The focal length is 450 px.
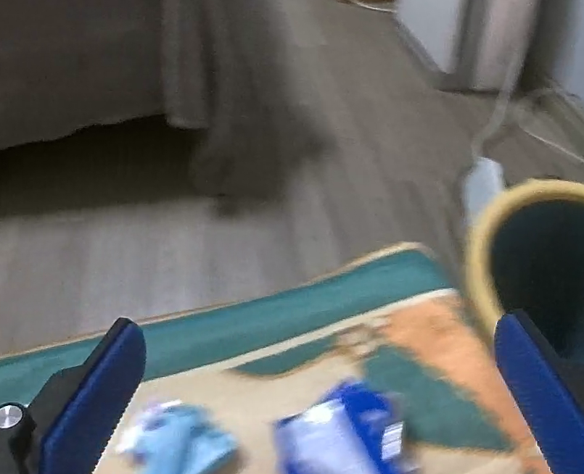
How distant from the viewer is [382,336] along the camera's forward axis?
0.340 m

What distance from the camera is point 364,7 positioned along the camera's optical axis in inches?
54.29

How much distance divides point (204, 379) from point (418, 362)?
16.4 cm

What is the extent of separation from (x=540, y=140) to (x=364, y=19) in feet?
2.387

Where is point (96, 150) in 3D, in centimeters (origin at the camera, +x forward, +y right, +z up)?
(87.7, -42.0, 17.6)

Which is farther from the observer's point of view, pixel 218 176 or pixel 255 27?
pixel 255 27

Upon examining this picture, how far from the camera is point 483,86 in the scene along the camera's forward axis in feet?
3.270

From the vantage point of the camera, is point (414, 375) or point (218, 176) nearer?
point (414, 375)

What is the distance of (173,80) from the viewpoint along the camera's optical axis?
2.041 ft

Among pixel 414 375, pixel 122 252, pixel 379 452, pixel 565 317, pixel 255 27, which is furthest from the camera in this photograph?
pixel 255 27

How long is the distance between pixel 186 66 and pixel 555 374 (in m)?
0.646

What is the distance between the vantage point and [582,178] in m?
0.786

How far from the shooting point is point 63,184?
813 millimetres

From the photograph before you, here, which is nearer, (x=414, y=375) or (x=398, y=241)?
(x=414, y=375)

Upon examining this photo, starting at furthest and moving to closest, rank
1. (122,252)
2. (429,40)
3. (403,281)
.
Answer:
(429,40)
(122,252)
(403,281)

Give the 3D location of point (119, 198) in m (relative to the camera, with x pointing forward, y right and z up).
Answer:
(0.786, -0.321, 0.067)

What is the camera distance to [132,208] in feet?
2.518

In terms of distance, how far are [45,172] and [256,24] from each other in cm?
80.5

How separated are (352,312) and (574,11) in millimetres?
911

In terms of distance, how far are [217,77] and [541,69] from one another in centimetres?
82.0

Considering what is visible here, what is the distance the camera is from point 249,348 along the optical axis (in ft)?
1.107

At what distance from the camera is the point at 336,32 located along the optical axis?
4.036 ft

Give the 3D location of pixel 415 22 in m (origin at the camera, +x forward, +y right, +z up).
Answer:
(1.074, 0.329, 0.575)
